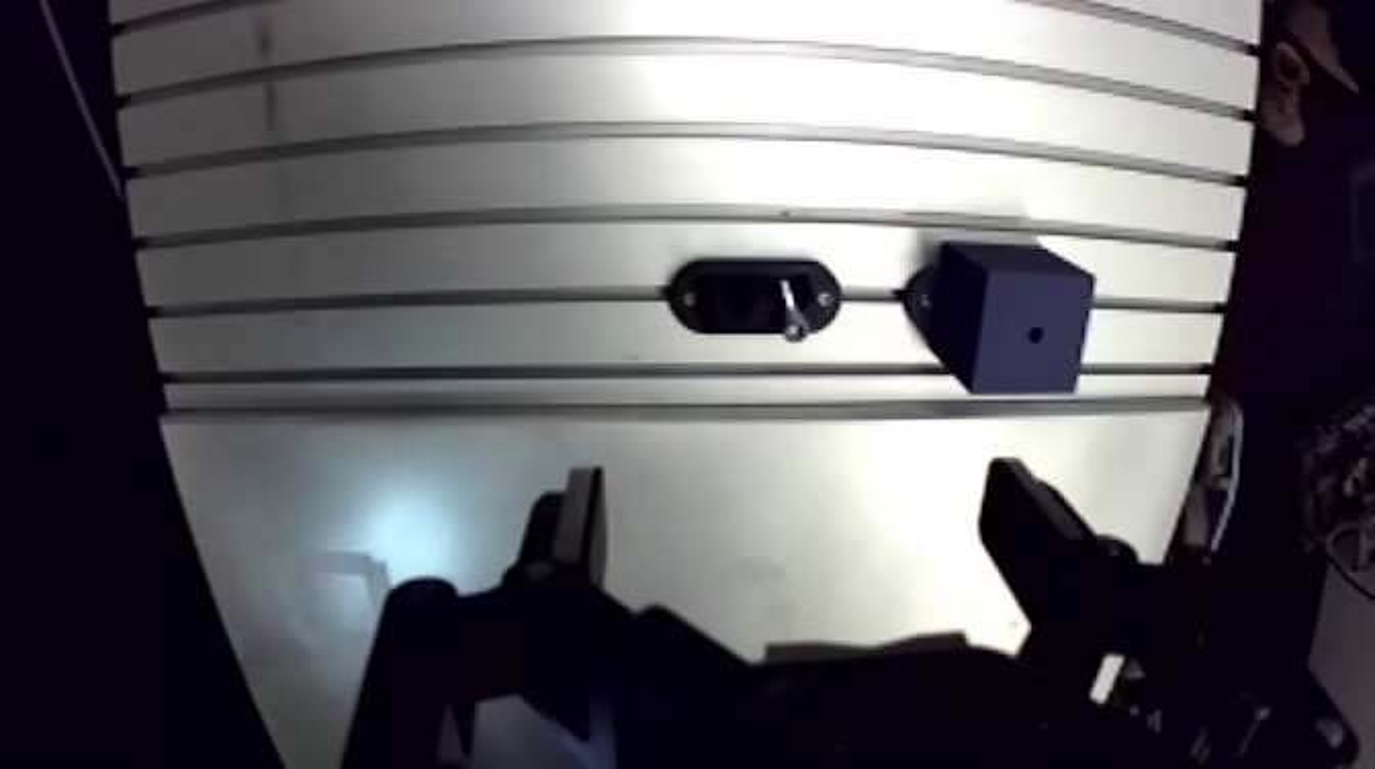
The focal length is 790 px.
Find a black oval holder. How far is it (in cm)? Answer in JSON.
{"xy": [717, 299], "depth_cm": 45.7}
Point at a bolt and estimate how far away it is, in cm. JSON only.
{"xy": [794, 330], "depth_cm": 43.5}
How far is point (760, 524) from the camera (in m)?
0.53
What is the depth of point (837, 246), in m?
0.47
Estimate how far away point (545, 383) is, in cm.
49.7
